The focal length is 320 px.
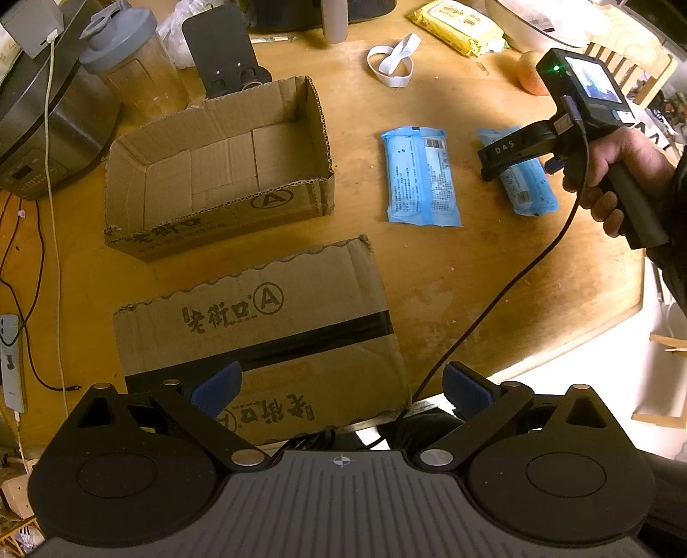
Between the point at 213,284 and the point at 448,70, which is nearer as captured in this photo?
the point at 213,284

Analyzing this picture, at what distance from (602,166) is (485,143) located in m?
0.163

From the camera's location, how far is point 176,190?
32.2 cm

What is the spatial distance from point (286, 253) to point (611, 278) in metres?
0.427

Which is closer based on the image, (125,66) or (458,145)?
(125,66)

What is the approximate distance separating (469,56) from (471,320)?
398 mm

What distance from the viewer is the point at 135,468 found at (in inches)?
1.94

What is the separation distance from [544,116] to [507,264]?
0.259m

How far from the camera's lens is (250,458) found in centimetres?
6.0

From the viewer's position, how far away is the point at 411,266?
318 millimetres

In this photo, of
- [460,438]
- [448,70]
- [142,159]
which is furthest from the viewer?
[448,70]

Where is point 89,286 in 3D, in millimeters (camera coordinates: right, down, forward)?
(-317, -5, 312)

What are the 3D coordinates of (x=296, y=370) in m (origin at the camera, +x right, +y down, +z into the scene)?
(-0.032, 0.057, 0.220)

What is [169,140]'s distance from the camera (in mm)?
298

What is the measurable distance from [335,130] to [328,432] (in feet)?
1.032

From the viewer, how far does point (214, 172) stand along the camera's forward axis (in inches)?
12.85

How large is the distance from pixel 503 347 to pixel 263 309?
249 millimetres

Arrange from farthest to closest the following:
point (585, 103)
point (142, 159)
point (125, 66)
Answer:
point (142, 159)
point (125, 66)
point (585, 103)

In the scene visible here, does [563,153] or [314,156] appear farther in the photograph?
[314,156]

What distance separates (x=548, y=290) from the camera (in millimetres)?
317

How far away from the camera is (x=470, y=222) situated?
0.325m

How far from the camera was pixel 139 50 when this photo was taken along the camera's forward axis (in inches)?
7.86

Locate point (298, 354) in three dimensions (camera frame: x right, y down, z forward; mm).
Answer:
(-30, 46, 222)
